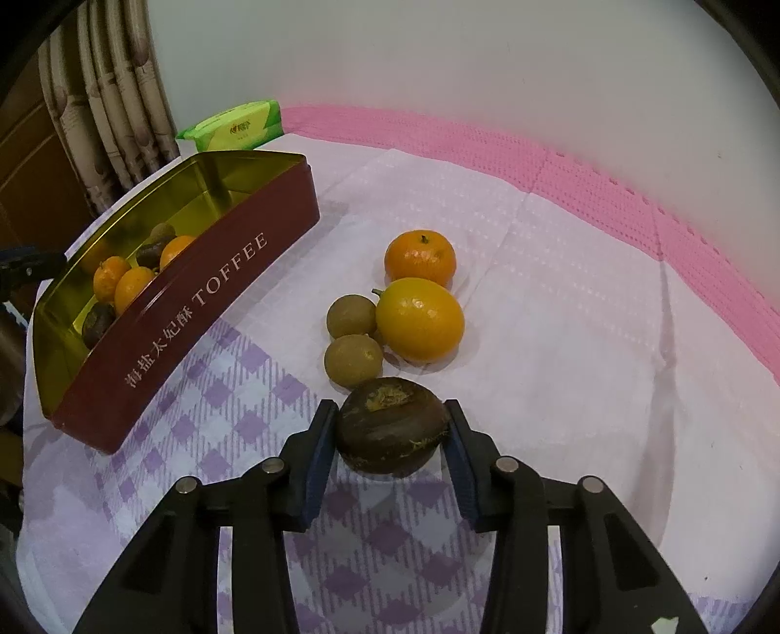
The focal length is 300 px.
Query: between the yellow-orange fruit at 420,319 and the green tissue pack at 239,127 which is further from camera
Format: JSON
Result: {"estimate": "green tissue pack"}
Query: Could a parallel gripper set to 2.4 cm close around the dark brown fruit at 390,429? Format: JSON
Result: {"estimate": false}
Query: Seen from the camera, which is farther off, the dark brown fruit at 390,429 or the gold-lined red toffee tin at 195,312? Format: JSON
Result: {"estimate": "gold-lined red toffee tin"}
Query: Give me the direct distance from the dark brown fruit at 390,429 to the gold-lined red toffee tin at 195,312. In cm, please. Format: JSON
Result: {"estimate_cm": 12.7}
